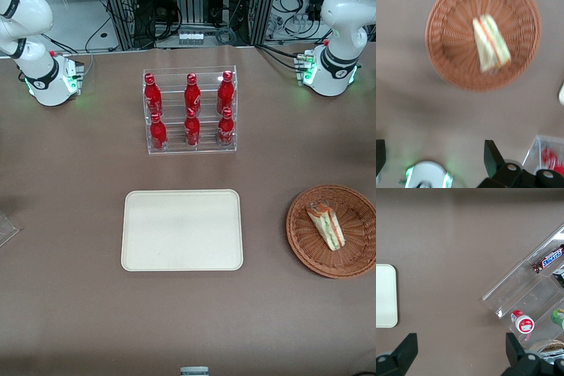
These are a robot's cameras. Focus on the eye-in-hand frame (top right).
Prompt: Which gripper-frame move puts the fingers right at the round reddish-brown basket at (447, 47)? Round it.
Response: 1 centimetre right / 12 centimetres up / 35 centimetres forward

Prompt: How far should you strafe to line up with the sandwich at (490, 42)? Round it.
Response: 11 centimetres right

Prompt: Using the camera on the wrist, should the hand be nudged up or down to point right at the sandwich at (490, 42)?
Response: up

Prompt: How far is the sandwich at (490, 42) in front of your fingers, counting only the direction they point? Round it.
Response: 26 centimetres

